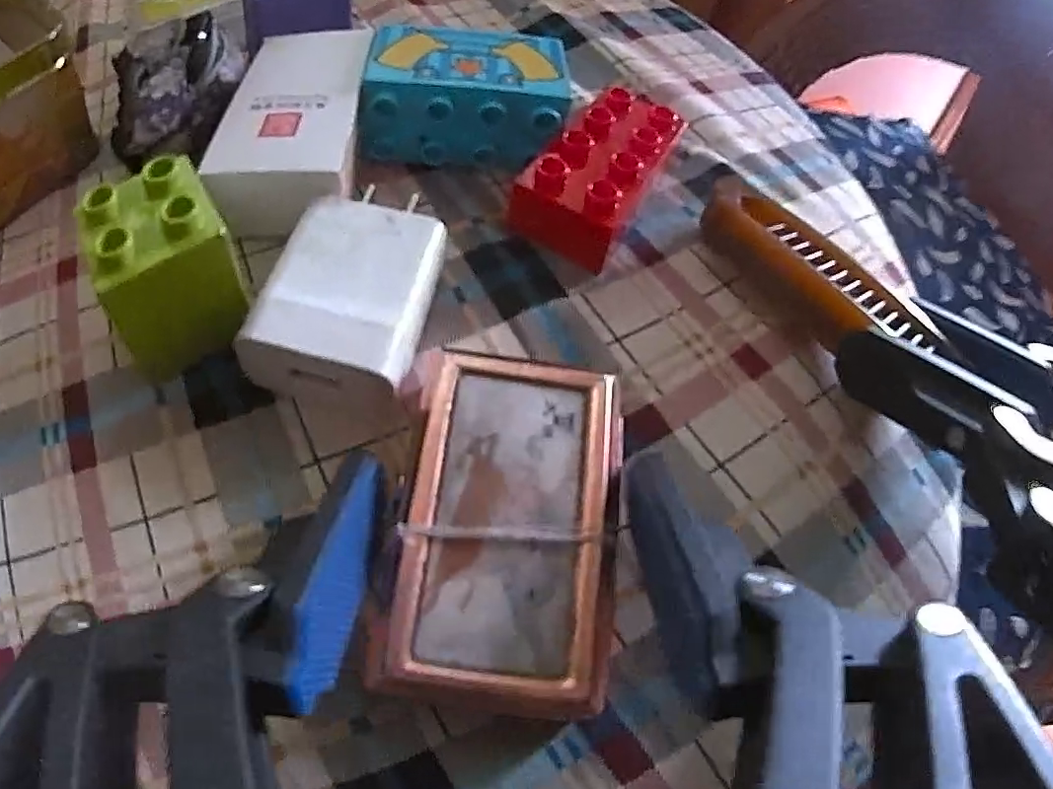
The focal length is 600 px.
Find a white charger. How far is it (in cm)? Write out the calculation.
Pixel: (341, 303)
Edges: (266, 279), (424, 328)
Size in the image = sqrt((424 - 266)**2 + (328 - 279)**2) = 165 px
Actual size ~ 3.8 cm
Depth = focal length * actual size / size in the image = 600 * 3.8 / 165 = 13.8 cm
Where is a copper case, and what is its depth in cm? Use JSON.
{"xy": [506, 533], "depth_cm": 10.6}
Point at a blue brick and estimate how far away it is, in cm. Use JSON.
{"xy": [467, 94], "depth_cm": 17.0}
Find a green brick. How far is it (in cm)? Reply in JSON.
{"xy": [159, 263], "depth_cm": 10.8}
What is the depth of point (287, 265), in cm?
13.3
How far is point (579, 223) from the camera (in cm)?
16.1
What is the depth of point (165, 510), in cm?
11.3
